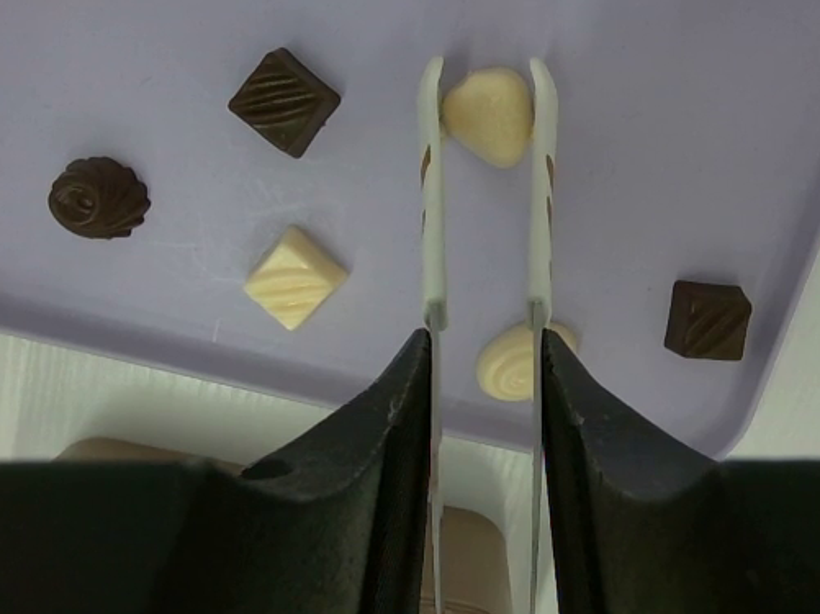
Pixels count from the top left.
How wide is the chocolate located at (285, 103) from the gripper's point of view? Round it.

About 3 cm.

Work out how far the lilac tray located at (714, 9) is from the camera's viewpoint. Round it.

About 22 cm.

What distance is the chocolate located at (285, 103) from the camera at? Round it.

About 20 cm.

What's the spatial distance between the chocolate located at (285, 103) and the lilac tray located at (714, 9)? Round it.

About 15 cm.

